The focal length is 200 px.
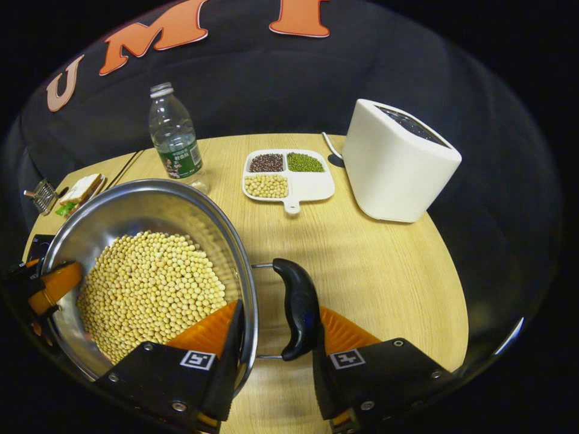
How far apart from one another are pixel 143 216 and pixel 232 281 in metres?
0.13

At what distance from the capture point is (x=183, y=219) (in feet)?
0.58

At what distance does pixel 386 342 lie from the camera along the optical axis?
0.07 metres

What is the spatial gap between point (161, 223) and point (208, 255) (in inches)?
2.86

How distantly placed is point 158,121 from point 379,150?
0.928 feet

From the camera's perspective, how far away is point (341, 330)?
91 mm

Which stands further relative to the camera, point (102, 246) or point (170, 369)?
point (102, 246)

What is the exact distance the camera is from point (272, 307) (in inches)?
7.95

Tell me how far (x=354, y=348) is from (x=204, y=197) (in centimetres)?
15.3

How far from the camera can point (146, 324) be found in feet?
0.40

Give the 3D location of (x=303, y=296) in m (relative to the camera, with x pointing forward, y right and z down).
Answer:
(0.115, 0.010, 0.055)

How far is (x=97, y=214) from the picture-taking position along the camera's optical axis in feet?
0.48

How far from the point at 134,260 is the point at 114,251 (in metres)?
0.04

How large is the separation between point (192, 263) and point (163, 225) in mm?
62

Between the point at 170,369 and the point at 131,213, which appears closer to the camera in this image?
the point at 170,369

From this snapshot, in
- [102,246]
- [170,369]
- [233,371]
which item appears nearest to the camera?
[170,369]

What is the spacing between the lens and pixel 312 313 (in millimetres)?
107

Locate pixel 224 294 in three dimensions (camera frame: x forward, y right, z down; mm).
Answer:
(156, -56, 77)

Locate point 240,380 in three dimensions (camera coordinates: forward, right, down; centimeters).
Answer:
(6.7, -2.2, 9.7)

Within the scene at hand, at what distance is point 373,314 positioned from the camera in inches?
8.03

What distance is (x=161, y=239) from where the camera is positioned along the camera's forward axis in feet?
0.61

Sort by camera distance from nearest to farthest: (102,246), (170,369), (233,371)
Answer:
(170,369) → (233,371) → (102,246)
